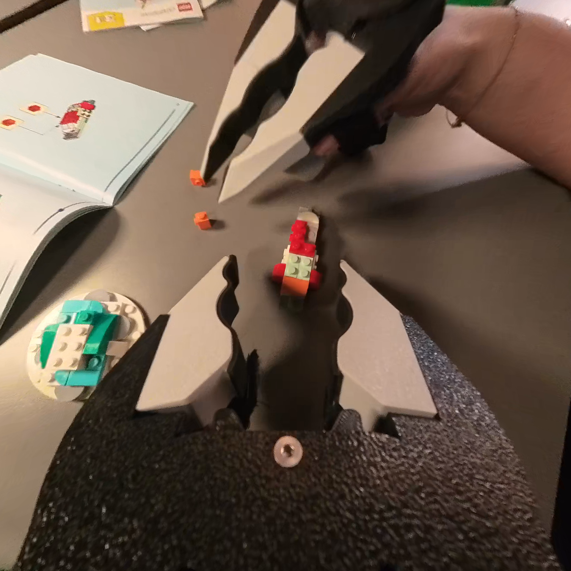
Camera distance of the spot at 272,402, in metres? 0.140 meters.
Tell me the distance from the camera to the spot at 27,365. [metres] 0.137 meters.
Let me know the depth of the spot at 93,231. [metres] 0.173 meters.
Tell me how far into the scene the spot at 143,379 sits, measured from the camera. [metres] 0.068 meters.
